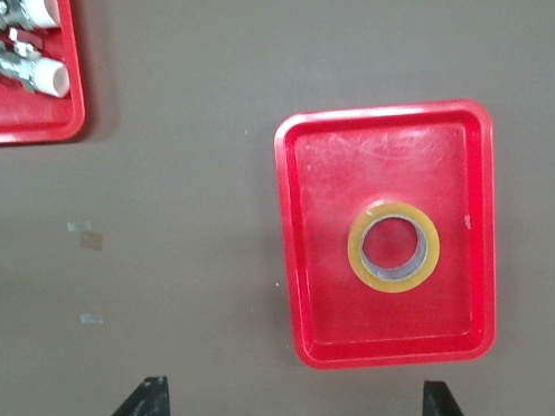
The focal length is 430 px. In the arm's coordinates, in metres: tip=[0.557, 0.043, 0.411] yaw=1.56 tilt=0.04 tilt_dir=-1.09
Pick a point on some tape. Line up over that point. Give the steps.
Tape: pixel (406, 276)
Spot straight below the gripper: (328, 235)
Offset right in the image ≈ 0.096 m
Offset up in the image ≈ -0.046 m
Image right, in the arm's axes = (cos(yaw), sin(yaw)) = (cos(1.56), sin(1.56)) = (0.011, 1.000)
Image up, in the arm's axes = (-sin(yaw), cos(yaw)) = (-1.000, 0.011)
Move = offset right × image right + offset up × image up = 0.096 × (0.011, 1.000) + (-0.046) × (-1.000, 0.011) = (0.047, 0.095) m
Target = tip + move = (0.557, 0.043) + (0.047, 0.095) = (0.604, 0.138) m
Distance to move = √(0.047² + 0.095²) = 0.106 m
Lined up to begin with (within 0.02 m)? 0.106 ≥ 0.02, so no
